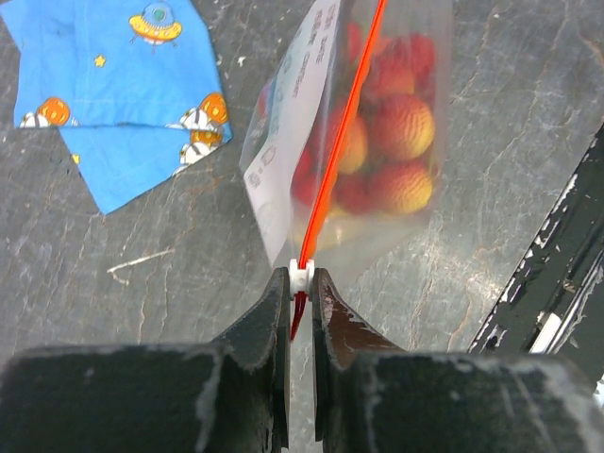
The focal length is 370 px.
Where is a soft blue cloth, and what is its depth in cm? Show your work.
Location: (118, 73)
Opposite edges: (14, 112), (220, 85)
Span in pixels = sqrt((220 - 14)**2 + (112 - 85)**2) = 208 px
True span ~ 22.0 cm
Depth = focal length * true span / span in pixels = 370 * 22.0 / 208 = 39.1 cm
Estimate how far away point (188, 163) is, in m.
0.37
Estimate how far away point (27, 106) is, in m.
0.38
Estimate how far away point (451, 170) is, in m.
0.37
